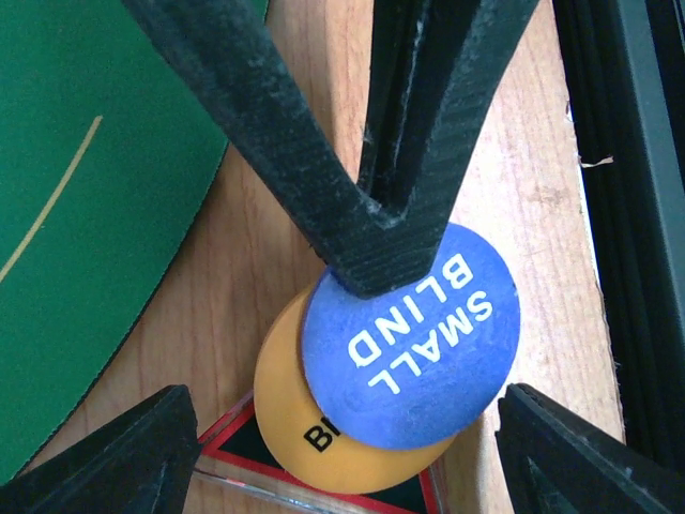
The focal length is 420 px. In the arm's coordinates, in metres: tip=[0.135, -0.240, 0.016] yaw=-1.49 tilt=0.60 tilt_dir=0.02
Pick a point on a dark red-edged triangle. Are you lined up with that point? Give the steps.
Dark red-edged triangle: pixel (239, 444)
Where the gripper would land, going straight down: (344, 411)
Error right in the image ~ -0.025 m
Error up in the image ~ -0.009 m
Image right, in the arm's axes = (cos(yaw), sin(yaw)) = (cos(-1.49), sin(-1.49)) = (0.081, -0.997)
Image up, in the arm's axes = (-sin(yaw), cos(yaw)) = (0.997, 0.081)
Move = error right * image right + error up * image up = -0.025 * (0.081, -0.997) + (-0.009) * (0.997, 0.081) = (-0.011, 0.024) m
Goal = tip + move = (0.135, -0.240) + (-0.011, 0.024) = (0.124, -0.216) m
Length of the move = sqrt((-0.011)**2 + 0.024**2) = 0.026 m
Lined up (within 0.02 m)? 0.026 >= 0.02, so no
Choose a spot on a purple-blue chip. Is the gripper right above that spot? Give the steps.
Purple-blue chip: pixel (405, 364)
Where the gripper would land, going straight down: (344, 411)
Error right in the image ~ 0.012 m
Error up in the image ~ 0.011 m
Image right, in the arm's axes = (cos(yaw), sin(yaw)) = (cos(-1.49), sin(-1.49)) = (0.081, -0.997)
Image up, in the arm's axes = (-sin(yaw), cos(yaw)) = (0.997, 0.081)
Move = error right * image right + error up * image up = 0.012 * (0.081, -0.997) + 0.011 * (0.997, 0.081) = (0.012, -0.011) m
Goal = tip + move = (0.135, -0.240) + (0.012, -0.011) = (0.147, -0.251) m
Length of the move = sqrt(0.012**2 + (-0.011)**2) = 0.016 m
Lined up (within 0.02 m)? 0.016 < 0.02, so yes
